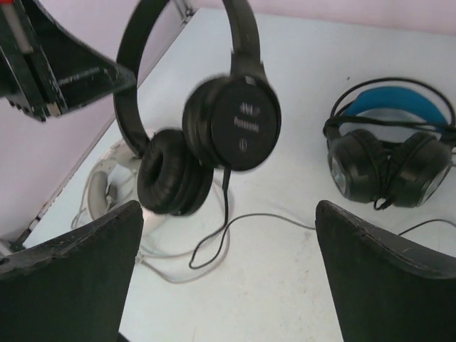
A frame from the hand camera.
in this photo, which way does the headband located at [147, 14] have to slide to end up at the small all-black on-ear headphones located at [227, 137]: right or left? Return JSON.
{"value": "right"}
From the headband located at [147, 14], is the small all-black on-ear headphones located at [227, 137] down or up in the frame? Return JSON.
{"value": "down"}
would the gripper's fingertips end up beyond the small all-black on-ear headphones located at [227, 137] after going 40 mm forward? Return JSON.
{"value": false}
